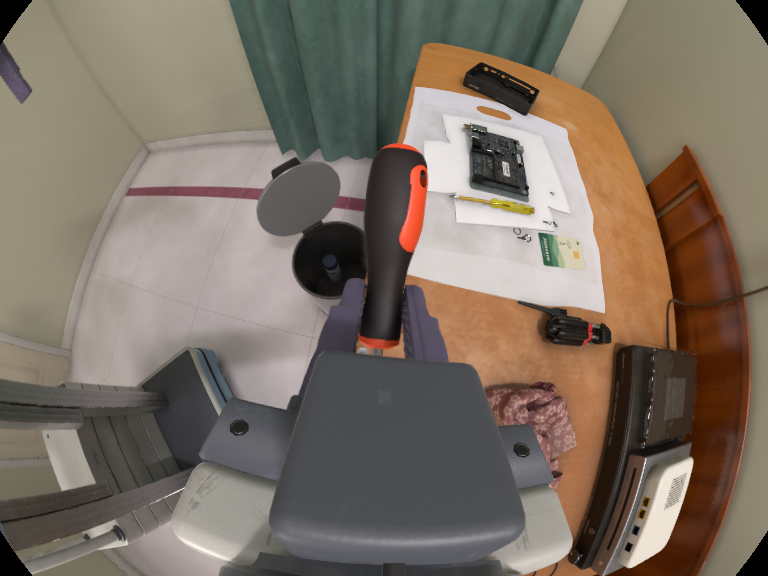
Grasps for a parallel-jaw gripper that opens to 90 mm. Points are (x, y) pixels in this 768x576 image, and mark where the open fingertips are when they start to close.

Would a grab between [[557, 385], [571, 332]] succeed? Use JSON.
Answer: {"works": false, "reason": "finger_hits_object"}

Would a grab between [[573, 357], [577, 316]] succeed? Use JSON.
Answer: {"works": true}

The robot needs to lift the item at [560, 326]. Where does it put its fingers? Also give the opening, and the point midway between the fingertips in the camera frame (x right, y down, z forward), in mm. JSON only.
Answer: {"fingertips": [[571, 355], [573, 317]], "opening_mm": 52, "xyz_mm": [255, 65, 305]}

